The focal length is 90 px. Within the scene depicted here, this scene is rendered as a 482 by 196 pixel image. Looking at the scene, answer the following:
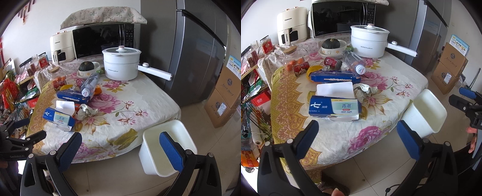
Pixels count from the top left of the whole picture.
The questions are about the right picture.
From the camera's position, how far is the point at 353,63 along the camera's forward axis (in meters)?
0.31

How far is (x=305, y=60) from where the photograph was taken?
0.49 m

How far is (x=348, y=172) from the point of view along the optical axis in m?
0.38

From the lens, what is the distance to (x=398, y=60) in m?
0.55

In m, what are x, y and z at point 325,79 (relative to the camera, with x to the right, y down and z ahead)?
(-0.107, -0.050, 0.296)

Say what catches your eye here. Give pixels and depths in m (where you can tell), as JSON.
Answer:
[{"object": "bin", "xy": [426, 111], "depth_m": 0.496}, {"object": "opened toothpaste box", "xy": [335, 108], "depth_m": 0.222}, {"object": "table", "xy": [399, 78], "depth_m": 0.412}, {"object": "small tissue", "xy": [345, 66], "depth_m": 0.395}, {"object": "bottle", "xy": [355, 62], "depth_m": 0.308}, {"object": "yellow scrap", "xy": [313, 70]}]

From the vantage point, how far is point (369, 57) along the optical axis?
19.68 inches

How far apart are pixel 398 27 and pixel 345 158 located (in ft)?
2.94

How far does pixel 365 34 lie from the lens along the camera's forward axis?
39.9cm

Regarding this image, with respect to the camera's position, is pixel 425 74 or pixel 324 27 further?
pixel 425 74

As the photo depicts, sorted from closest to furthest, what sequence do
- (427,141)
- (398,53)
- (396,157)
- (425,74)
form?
(427,141), (396,157), (398,53), (425,74)

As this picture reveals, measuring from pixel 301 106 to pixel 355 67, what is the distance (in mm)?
236

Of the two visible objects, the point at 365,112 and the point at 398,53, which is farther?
the point at 398,53

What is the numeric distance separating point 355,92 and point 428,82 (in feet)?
3.70

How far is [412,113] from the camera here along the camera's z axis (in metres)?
0.39

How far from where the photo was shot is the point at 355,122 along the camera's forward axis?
10.45 inches

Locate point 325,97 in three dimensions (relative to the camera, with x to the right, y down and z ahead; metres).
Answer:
(-0.082, 0.007, 0.226)

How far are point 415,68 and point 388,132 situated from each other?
0.63 metres
